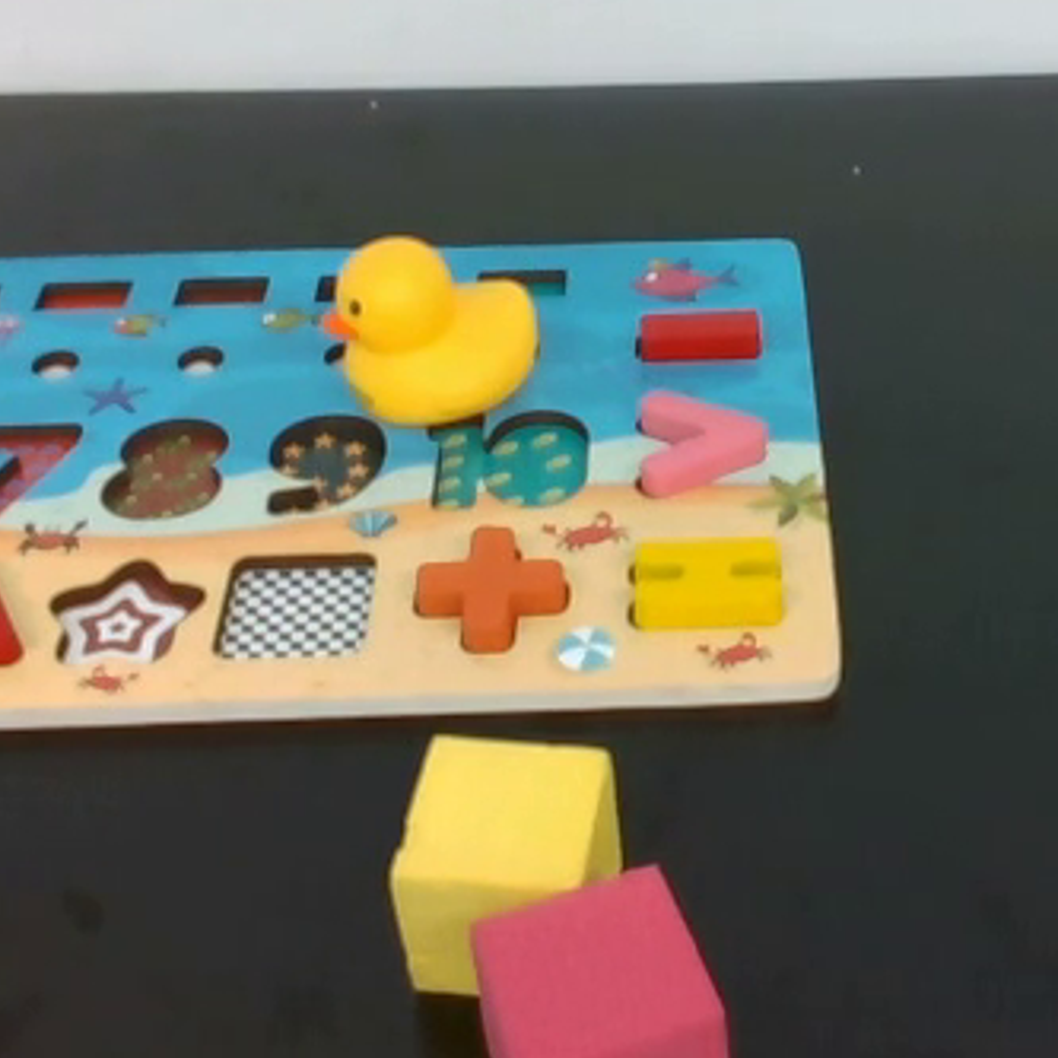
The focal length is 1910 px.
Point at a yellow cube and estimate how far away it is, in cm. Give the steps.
Pixel: (503, 853)
Opposite edges: (393, 861), (605, 877)
Span in the image = √((605 − 393)² + (877 − 861)²) = 213 px
True span ≈ 3.8 cm
Depth = focal length × true span / span in the image = 1910 × 3.8 / 213 = 34.1 cm
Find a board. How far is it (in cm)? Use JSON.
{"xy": [770, 671], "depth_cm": 41.0}
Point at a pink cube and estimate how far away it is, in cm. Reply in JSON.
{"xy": [605, 1027], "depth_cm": 30.6}
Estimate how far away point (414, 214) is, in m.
0.557
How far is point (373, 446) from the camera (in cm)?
46.7
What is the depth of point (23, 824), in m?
0.391
